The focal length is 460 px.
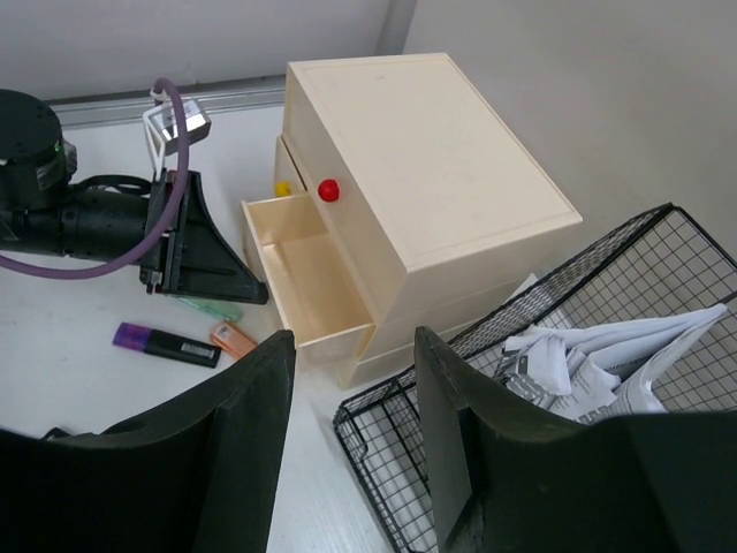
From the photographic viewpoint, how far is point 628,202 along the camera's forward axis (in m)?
0.528

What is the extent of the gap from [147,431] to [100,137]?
667 millimetres

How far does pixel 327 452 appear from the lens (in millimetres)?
457

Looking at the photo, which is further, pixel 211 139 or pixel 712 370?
pixel 211 139

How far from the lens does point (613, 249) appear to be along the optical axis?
448 millimetres

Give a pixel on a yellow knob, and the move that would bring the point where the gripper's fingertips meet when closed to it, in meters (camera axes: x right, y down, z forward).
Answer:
(282, 188), offset (-0.085, -0.112, 0.316)

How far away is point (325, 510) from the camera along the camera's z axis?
1.406 ft

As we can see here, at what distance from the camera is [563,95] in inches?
22.34

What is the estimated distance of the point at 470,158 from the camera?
37.6 cm

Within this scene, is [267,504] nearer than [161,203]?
Yes

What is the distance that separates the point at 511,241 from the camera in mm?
335

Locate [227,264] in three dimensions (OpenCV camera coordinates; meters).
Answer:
(-0.119, -0.013, 0.377)

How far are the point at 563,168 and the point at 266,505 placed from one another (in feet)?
1.961

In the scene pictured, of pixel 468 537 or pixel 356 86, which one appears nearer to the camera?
pixel 468 537

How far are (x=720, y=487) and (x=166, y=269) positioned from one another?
36.1 cm

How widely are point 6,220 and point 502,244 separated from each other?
1.139 ft

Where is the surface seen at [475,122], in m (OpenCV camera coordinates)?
(0.093, -0.140, 0.404)

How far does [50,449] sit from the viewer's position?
0.041 m

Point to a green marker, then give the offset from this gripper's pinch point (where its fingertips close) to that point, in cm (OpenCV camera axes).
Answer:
[209,309], offset (-17.3, 1.3, 35.2)
